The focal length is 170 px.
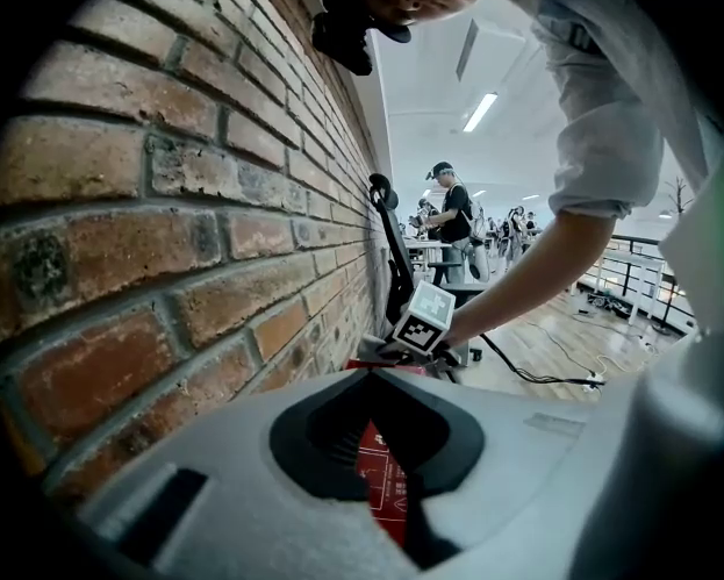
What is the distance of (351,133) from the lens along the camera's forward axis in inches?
23.18

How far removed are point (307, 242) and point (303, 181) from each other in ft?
0.363

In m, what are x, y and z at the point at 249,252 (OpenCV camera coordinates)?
(-0.122, -0.040, 0.169)

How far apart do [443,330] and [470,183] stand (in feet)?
15.774

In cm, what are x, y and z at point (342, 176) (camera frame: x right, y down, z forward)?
(-6.2, -35.4, 48.4)

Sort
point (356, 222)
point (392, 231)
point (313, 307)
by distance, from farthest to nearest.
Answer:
point (392, 231), point (356, 222), point (313, 307)

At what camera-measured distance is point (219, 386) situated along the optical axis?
121 mm

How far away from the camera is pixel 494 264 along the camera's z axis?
3417 millimetres

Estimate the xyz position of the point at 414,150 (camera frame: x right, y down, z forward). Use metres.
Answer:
(1.092, -2.945, 3.012)

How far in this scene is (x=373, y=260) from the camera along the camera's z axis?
1.064 meters

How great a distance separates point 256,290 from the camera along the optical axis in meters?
0.180

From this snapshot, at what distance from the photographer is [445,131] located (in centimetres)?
253.2

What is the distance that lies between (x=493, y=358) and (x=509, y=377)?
201 mm

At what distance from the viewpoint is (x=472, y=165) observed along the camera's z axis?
118.76 inches

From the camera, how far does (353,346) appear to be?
58.7 centimetres

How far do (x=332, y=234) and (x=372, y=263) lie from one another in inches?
23.86

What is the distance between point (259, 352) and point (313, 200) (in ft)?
0.926

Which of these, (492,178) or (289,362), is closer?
(289,362)

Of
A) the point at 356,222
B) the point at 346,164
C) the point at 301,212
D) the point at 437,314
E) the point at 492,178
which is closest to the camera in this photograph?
the point at 437,314

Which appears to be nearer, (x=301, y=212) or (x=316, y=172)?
(x=301, y=212)

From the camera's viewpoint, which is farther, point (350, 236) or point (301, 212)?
point (350, 236)

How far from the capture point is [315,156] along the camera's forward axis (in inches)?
12.09

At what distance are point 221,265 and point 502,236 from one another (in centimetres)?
461.8
